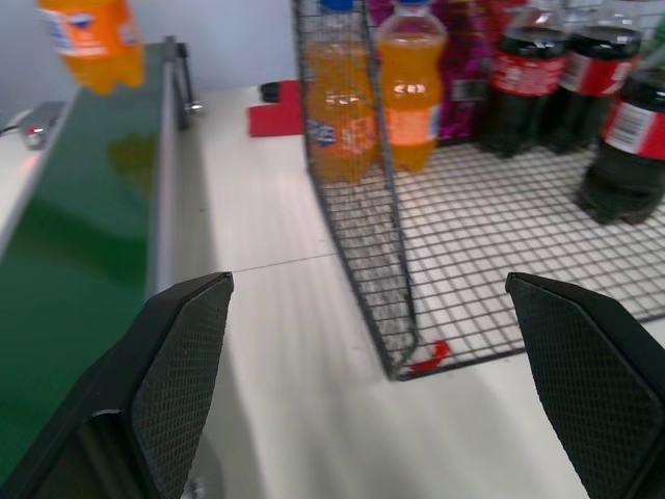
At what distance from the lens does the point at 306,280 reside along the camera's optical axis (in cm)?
30.9

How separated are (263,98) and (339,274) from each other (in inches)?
13.33

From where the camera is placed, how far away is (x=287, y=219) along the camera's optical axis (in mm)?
366

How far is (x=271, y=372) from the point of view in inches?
9.79

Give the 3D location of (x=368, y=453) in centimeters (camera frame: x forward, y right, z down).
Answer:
(21.0, 1.9, 10.5)

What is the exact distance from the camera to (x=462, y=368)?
245 mm

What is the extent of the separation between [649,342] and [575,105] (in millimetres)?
392

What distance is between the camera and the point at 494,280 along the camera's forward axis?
299 mm

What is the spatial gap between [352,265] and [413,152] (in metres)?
0.141

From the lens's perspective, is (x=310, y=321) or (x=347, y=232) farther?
(x=347, y=232)

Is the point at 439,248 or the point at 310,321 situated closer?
the point at 310,321

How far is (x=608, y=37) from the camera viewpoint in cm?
34.6

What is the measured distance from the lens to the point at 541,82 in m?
0.358

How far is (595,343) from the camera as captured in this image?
0.226 ft

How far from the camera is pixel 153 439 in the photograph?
2.40 inches

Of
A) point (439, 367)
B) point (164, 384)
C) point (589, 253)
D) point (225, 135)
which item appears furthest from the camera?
point (225, 135)

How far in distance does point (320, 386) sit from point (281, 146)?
30.1 centimetres

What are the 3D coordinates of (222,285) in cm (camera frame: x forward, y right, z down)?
(9.6, -2.6, 0.8)

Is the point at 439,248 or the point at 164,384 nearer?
the point at 164,384

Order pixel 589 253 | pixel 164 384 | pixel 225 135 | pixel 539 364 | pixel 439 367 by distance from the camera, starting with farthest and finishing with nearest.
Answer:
1. pixel 225 135
2. pixel 589 253
3. pixel 439 367
4. pixel 539 364
5. pixel 164 384

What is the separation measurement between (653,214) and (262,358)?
0.348 m

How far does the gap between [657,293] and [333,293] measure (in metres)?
0.225

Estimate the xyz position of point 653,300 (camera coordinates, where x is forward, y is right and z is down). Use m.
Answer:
(0.276, 0.219, 0.034)
